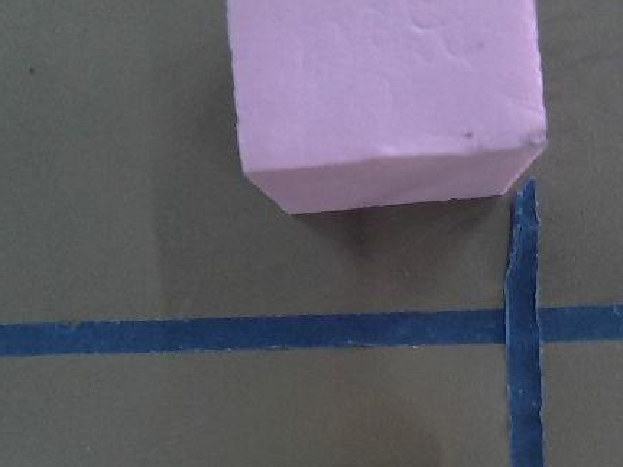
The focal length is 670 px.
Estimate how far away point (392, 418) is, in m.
0.19
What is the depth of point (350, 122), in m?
0.14
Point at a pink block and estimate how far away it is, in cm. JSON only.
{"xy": [391, 81], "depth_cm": 13.5}
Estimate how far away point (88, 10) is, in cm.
20.0
